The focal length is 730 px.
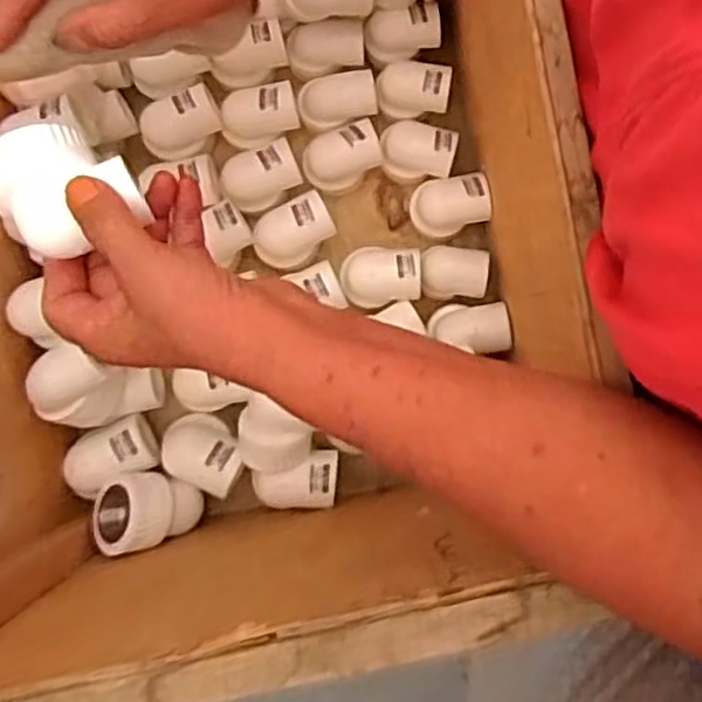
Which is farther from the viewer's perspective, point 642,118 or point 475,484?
point 475,484

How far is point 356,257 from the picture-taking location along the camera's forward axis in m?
0.524

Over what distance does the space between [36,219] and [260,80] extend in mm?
236

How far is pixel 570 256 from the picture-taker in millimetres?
326

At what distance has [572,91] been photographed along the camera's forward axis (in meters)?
0.322

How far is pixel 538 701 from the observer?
0.456m

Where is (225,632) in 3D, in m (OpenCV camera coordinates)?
(-0.045, 0.107, 0.341)

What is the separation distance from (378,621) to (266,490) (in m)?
0.198

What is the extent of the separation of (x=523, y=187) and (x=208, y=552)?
0.917 ft

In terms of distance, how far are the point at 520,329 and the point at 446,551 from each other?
0.160 metres

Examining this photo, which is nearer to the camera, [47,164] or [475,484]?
[475,484]

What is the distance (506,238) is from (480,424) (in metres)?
0.218

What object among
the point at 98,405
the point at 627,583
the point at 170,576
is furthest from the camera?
the point at 98,405

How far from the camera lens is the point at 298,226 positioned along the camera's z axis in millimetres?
514

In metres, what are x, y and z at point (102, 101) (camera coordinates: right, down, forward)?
(-0.165, -0.173, 0.513)

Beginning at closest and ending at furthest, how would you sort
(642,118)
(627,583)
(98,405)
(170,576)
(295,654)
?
(642,118) < (627,583) < (295,654) < (170,576) < (98,405)

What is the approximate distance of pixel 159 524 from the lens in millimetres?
513

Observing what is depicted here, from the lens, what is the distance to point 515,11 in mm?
336

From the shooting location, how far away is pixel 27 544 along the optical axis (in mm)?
474

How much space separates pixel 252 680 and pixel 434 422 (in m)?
0.121

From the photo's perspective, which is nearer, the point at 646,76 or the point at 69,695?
the point at 646,76

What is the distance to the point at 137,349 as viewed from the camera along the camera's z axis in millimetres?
337

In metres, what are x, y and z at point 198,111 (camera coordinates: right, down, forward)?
(-0.103, -0.167, 0.508)
